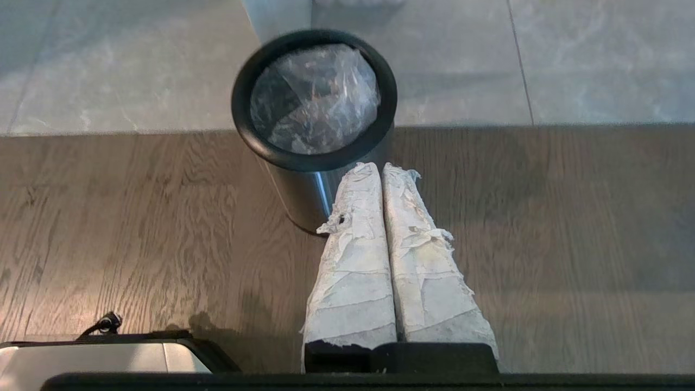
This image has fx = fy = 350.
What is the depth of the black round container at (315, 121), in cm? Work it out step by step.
Real size ≈ 19.3 cm
Opposite edges: (259, 156), (393, 75)
Apparent size = √((393 − 259)² + (156 − 75)²) = 157 px
Depth = focal length × real size ÷ apparent size = 350 × 19.3 ÷ 157 = 43.0 cm
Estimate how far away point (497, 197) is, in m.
0.736
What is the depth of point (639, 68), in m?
0.839
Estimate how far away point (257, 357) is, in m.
0.648
